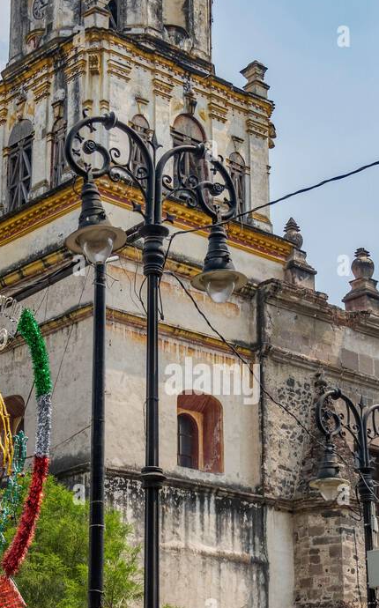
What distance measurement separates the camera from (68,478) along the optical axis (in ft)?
70.8

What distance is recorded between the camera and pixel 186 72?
86.3 feet

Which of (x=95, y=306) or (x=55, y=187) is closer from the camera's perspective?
(x=95, y=306)

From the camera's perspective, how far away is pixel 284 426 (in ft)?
80.7

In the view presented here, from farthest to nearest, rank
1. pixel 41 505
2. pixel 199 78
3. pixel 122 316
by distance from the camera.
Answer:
pixel 199 78 → pixel 122 316 → pixel 41 505

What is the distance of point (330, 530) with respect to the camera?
77.7 feet

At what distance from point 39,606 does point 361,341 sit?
44.8ft

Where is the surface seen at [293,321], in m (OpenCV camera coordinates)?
(2.01, 0.33, 25.59)

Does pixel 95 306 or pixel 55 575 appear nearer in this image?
pixel 95 306

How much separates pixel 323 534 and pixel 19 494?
11030 mm

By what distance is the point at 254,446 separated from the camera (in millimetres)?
24080

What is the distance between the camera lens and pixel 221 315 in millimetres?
24323

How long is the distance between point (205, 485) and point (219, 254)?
478 inches

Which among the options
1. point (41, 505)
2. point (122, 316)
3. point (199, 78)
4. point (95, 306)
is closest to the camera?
point (95, 306)

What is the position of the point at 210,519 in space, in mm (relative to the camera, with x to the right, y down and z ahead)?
(359, 3746, 22675)

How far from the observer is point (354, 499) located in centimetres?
2439

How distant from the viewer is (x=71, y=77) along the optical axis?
24986 millimetres

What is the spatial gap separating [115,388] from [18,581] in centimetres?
749

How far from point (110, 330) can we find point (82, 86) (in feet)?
17.0

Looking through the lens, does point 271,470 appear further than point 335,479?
Yes

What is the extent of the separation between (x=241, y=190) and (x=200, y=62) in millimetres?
2688

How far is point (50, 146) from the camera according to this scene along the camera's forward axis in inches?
999

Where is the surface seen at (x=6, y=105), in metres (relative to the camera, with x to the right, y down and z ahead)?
(-3.68, -3.98, 27.02)
